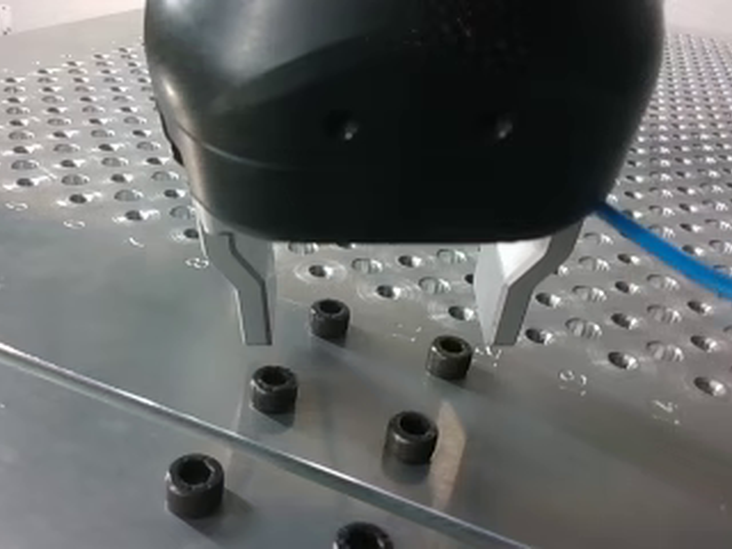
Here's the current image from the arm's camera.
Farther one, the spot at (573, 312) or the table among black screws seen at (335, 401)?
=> spot at (573, 312)
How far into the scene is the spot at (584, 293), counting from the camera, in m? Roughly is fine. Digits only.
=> 0.20
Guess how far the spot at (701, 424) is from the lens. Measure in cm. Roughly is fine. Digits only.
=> 16
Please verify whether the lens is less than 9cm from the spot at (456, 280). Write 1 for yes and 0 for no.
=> 0
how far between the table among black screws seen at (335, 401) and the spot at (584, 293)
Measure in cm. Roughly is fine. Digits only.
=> 9
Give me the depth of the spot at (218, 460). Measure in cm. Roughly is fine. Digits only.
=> 13
